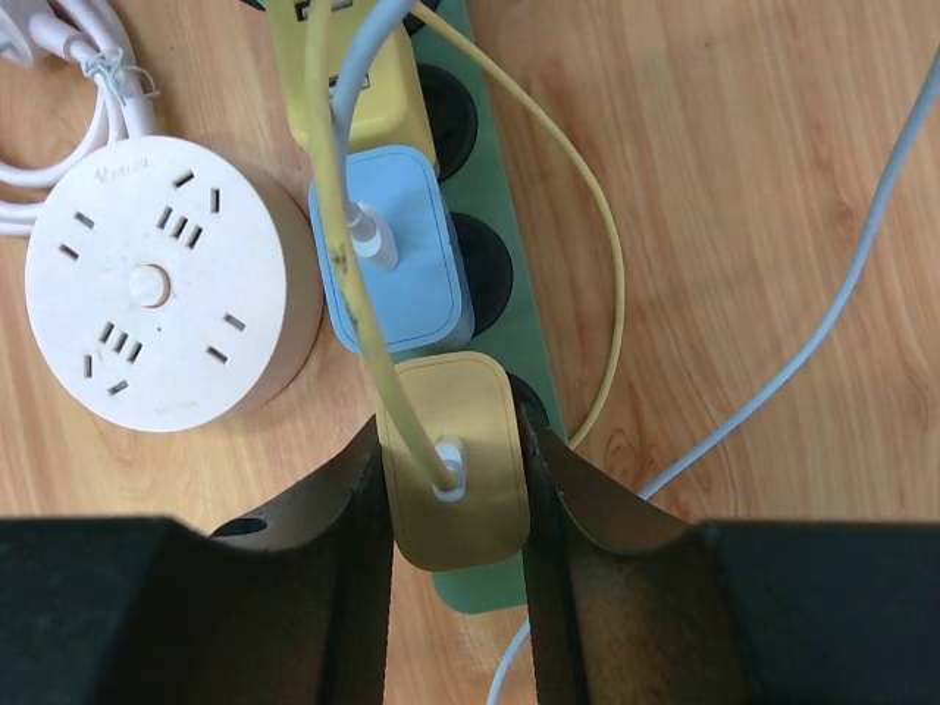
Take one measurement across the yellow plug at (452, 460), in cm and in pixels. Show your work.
True size ~ 4.1 cm
Endpoints: (436, 355), (469, 566)
Apparent size = sqrt((469 - 436)**2 + (566 - 355)**2) = 214 px
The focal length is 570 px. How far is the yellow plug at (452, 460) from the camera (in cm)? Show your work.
Depth = focal length * true size / apparent size = 570 * 4.1 / 214 = 10.9 cm
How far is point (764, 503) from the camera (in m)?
0.189
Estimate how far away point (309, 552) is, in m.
0.061
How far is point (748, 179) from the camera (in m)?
0.183
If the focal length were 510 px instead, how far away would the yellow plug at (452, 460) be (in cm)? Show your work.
Depth = focal length * true size / apparent size = 510 * 4.1 / 214 = 9.8 cm
